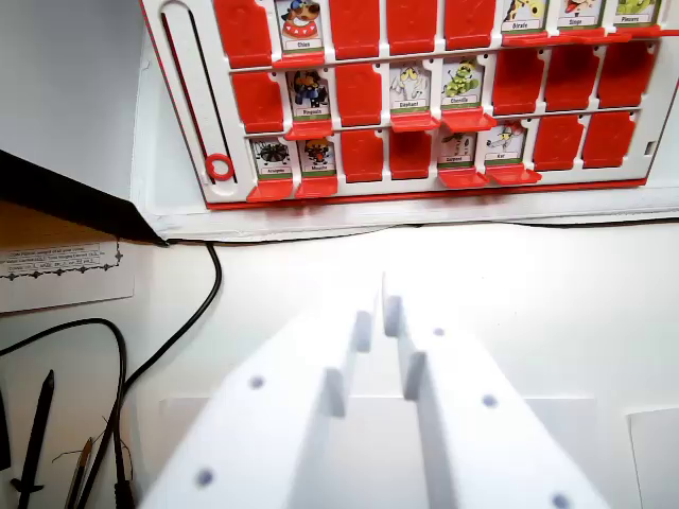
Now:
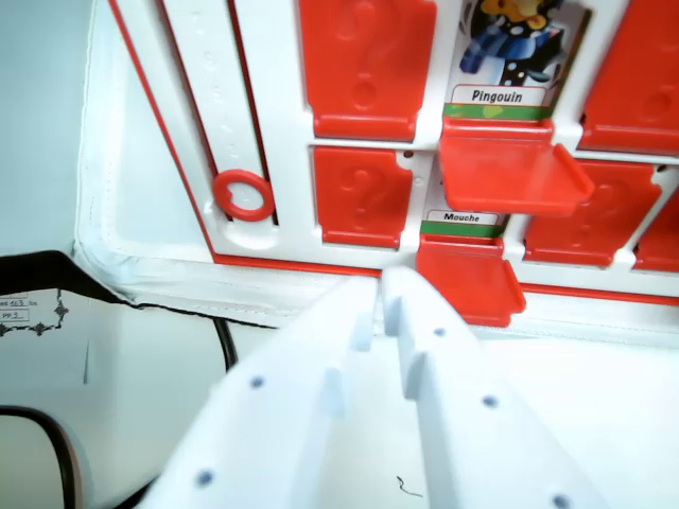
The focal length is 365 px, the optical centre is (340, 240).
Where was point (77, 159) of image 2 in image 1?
[131, 171]
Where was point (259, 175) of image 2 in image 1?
[225, 154]
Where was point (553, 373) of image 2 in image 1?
[384, 248]
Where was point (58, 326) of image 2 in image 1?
[117, 264]
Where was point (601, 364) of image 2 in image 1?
[406, 240]
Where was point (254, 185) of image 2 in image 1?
[223, 160]
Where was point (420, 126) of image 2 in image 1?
[285, 124]
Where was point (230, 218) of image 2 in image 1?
[214, 180]
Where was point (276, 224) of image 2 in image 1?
[235, 181]
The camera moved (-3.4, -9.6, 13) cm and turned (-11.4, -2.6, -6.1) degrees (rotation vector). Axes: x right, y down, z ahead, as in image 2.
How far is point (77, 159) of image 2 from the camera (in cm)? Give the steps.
In image 1: (131, 171)
Lens distortion: small
Corrected for the turn = (131, 171) rotated by (11.4, 2.6, 6.1) degrees = (152, 72)
Parallax in y = 72 - 159 = -87 px
Pixels from centre = 72 - 240 = -168 px
Depth = (focal length × move down - pixels from centre × move ahead) / parallax = (365 × (-9.6) - (-168) × 13) / (-87) = (-3504 - (-2184)) / (-87) = -1320 / (-87) = 15.2 cm
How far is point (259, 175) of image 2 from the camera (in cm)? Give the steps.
In image 1: (225, 154)
Lens distortion: small
Corrected for the turn = (225, 154) rotated by (11.4, 2.6, 6.1) degrees = (250, 62)
Parallax in y = 62 - 175 = -113 px
Pixels from centre = 62 - 240 = -178 px
Depth = (focal length × move down - pixels from centre × move ahead) / parallax = (365 × (-9.6) - (-178) × 13) / (-113) = (-3504 - (-2314)) / (-113) = -1190 / (-113) = 10.5 cm
